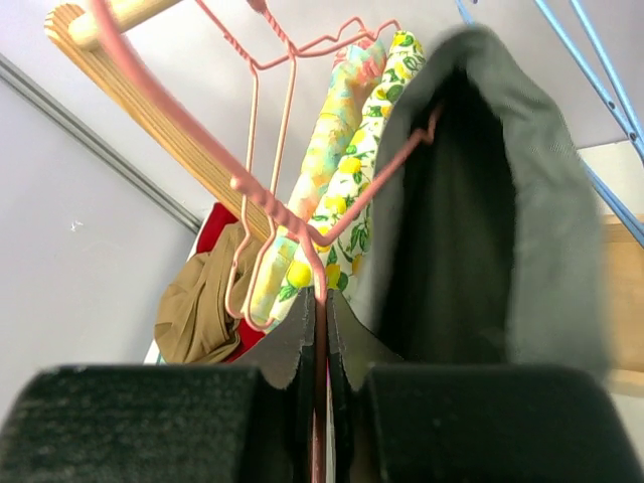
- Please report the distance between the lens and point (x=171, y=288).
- 33 inches, roughly.
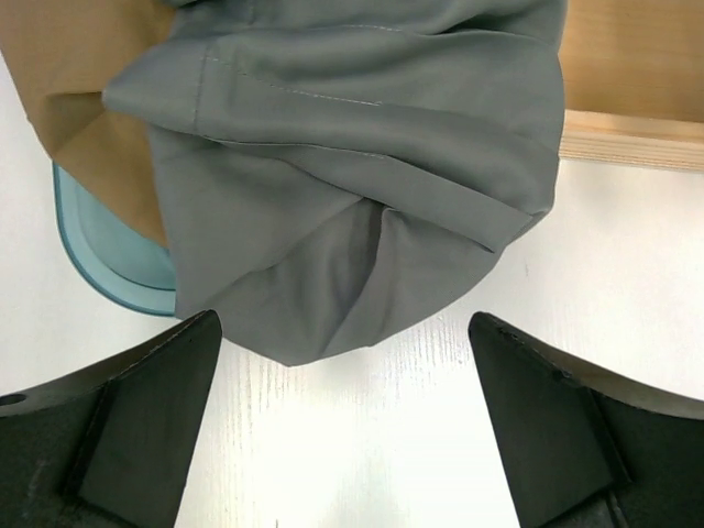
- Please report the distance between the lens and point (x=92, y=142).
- 9 inches, roughly.
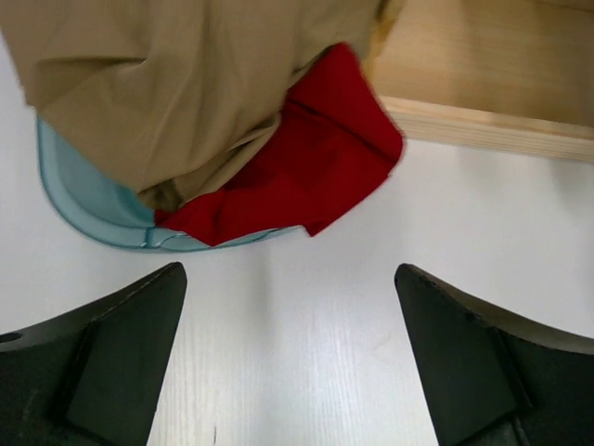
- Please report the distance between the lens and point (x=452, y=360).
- 4 inches, roughly.
